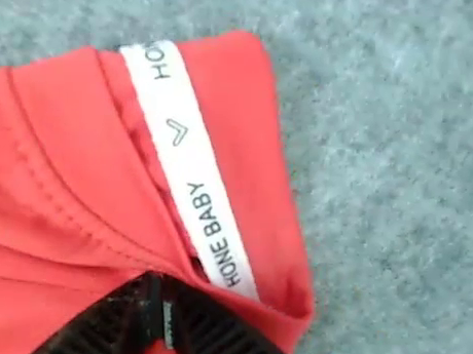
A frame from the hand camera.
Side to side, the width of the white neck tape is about 0.5 in.
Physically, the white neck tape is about 2.5 in in length.
